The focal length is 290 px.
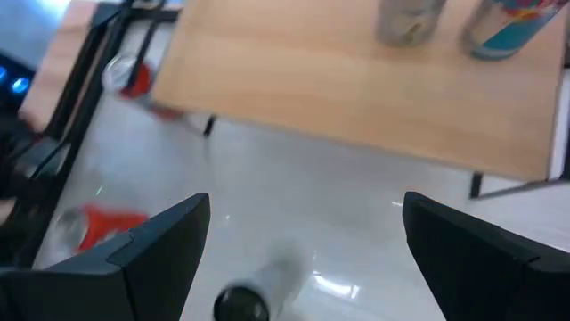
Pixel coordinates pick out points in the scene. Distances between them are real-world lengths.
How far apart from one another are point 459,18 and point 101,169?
22.48 inches

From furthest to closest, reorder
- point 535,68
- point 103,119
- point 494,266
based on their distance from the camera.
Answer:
1. point 103,119
2. point 535,68
3. point 494,266

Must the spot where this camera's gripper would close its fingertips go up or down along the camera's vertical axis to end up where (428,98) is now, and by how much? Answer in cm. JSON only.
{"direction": "up", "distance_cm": 7.6}

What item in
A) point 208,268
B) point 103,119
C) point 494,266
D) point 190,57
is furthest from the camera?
point 103,119

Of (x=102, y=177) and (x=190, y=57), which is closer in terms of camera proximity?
(x=190, y=57)

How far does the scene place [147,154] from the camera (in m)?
0.50

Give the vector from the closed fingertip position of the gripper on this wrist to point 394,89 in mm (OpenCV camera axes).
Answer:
(96, -88, 174)

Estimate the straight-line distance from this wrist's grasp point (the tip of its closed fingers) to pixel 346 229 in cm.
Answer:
32.8

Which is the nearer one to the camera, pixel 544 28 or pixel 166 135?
pixel 544 28

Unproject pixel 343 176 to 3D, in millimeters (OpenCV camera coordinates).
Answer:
(87, 25, 435)

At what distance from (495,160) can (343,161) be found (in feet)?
0.71

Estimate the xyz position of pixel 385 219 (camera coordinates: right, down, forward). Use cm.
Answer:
(14.2, 8.4, 41.0)

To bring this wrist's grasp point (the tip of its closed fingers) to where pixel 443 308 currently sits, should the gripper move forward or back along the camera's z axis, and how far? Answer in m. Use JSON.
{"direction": "back", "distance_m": 0.025}

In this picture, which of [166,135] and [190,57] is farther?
[166,135]

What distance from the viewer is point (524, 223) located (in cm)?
37.5

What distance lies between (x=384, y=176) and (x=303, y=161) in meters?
0.12

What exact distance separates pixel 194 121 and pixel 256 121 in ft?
0.72

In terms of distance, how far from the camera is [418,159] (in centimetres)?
26.7

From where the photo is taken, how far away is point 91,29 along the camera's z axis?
0.56 m

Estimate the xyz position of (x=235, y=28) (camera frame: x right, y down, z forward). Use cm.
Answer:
(-5.9, -15.6, 34.1)

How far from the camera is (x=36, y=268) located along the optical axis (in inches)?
19.60

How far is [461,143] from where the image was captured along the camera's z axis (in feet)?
0.83

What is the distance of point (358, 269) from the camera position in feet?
1.31

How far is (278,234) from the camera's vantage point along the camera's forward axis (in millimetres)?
434

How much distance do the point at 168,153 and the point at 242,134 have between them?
133mm

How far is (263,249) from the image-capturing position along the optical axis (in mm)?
434

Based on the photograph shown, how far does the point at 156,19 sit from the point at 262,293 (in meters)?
0.53
